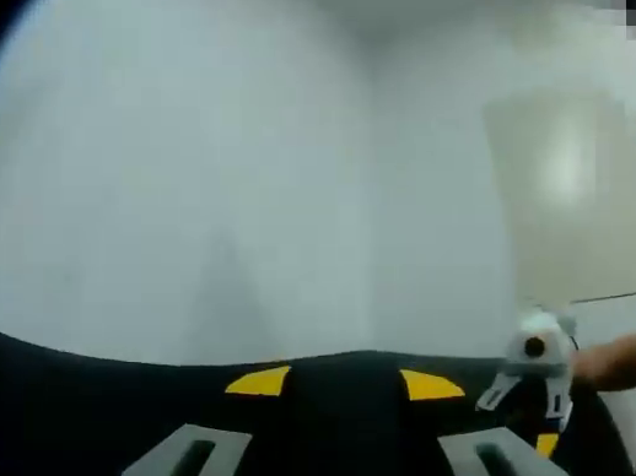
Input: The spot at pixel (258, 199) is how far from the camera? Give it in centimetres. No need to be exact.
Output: 66 centimetres
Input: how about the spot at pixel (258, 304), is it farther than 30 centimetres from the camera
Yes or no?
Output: yes
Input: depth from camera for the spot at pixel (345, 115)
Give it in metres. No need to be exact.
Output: 0.96 metres
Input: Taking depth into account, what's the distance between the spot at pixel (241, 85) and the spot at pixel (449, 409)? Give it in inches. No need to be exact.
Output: 33 inches
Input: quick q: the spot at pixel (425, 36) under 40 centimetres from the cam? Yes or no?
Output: no
